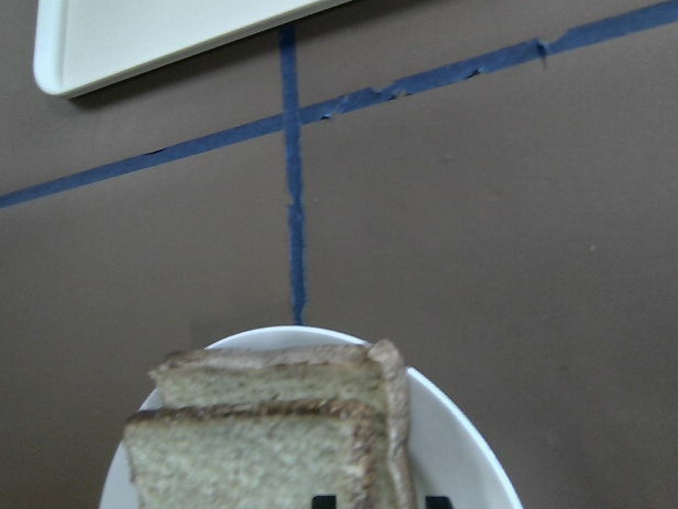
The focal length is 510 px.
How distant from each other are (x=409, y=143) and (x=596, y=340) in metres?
0.120

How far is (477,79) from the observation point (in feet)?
0.785

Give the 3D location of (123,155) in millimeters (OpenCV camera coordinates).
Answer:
(-138, -63, 325)

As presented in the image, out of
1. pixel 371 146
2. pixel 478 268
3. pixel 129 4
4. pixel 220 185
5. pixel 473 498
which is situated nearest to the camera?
pixel 473 498

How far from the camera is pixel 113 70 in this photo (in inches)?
12.75

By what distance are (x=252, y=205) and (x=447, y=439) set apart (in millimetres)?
157

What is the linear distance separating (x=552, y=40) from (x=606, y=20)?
22 mm

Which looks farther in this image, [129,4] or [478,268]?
[129,4]

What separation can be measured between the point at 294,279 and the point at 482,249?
94 mm

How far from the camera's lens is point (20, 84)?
1.255 feet

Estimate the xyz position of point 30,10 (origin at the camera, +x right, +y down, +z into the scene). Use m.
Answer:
(-0.241, -0.191, 0.395)

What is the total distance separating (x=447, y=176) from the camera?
0.779 feet

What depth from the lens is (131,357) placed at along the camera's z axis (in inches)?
11.62

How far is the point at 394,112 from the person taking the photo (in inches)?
9.98

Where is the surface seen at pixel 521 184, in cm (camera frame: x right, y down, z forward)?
(8.0, -3.1, 22.4)

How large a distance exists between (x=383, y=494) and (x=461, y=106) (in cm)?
17.0

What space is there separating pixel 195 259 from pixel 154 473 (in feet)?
0.394

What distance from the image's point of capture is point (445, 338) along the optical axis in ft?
0.741

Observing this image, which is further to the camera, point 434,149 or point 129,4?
point 129,4

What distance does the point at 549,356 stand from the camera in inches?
8.20

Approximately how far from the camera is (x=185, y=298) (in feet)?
0.940

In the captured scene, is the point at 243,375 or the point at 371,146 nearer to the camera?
the point at 243,375

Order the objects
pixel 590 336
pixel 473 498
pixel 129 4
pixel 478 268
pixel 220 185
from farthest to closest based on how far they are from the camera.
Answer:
pixel 129 4
pixel 220 185
pixel 478 268
pixel 590 336
pixel 473 498
